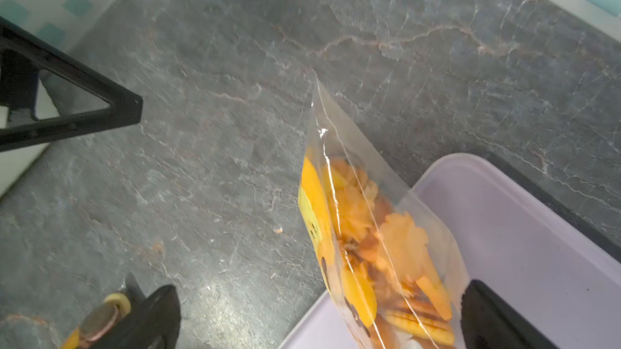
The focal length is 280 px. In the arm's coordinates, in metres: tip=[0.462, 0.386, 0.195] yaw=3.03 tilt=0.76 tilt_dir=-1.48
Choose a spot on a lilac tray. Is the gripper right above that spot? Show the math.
Lilac tray: pixel (587, 303)
Spot straight below the gripper: (353, 261)
Offset right in the picture ≈ 0.180 m
Offset up in the picture ≈ -0.023 m
Picture right, in the arm's axes = (cos(yaw), sin(yaw)) = (cos(3.03), sin(3.03)) = (-0.994, 0.111)
Picture up, in the arm's axes = (-sin(yaw), cos(yaw)) = (-0.111, -0.994)
Move = offset right × picture right + offset up × picture up = 0.180 × (-0.994, 0.111) + (-0.023) × (-0.111, -0.994) = (-0.176, 0.043) m
New position = tip + move = (0.462, 0.386) + (-0.176, 0.043) = (0.286, 0.429) m
Distance to move = √((-0.176)² + 0.043²) = 0.181 m
Lined up (within 0.02 m)? 0.181 ≥ 0.02, so no
